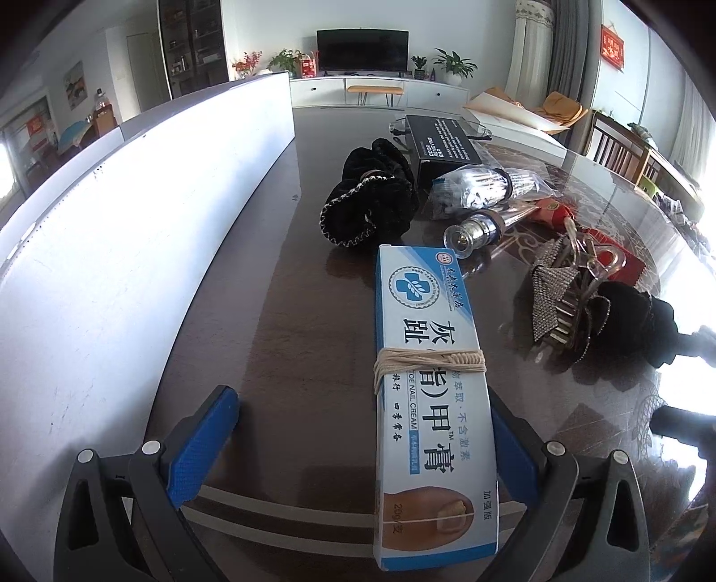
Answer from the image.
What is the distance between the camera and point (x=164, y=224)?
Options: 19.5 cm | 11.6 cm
11.6 cm
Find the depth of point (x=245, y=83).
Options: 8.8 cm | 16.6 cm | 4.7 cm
16.6 cm
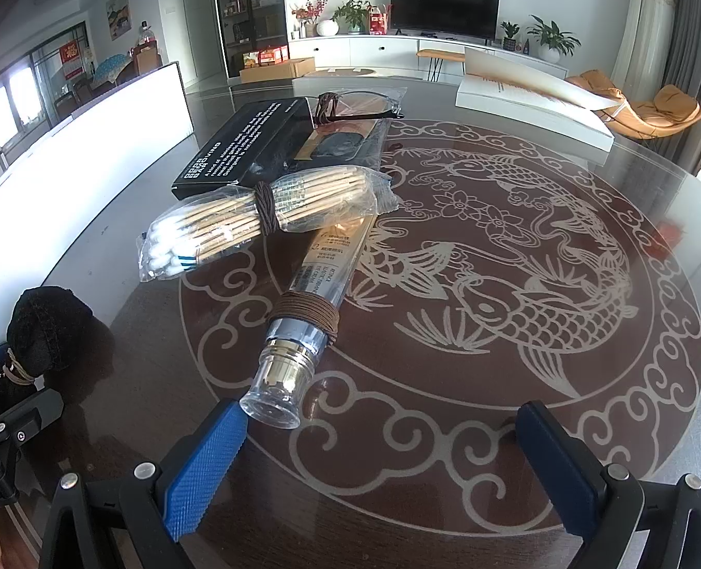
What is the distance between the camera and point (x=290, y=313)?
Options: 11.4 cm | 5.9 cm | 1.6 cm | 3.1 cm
11.4 cm
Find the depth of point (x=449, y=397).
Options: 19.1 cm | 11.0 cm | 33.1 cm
11.0 cm
